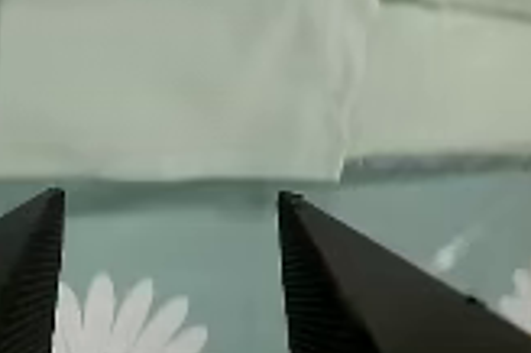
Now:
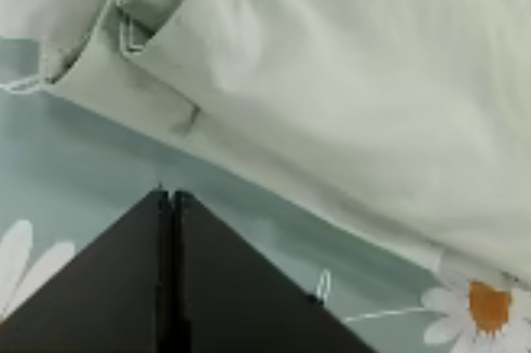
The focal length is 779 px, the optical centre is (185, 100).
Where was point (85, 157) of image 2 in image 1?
[215, 236]
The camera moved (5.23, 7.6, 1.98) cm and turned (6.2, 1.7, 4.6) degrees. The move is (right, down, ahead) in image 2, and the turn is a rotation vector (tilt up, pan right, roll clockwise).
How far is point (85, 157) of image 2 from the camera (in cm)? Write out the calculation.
Match in image 1: (215, 236)
Lens distortion: small
With the camera's turn undone = (215, 236) rotated by (-6.2, -1.7, -4.6) degrees = (207, 323)
Parallax in y = 323 - 157 = 166 px
Pixels from centre = 323 - 100 = 223 px
Depth = (focal length * move down - pixels from centre * move ahead) / parallax = (779 * 7.6 - 223 * 1.98) / 166 = (5920.4 - 441.54) / 166 = 5478.86 / 166 = 33.0 cm
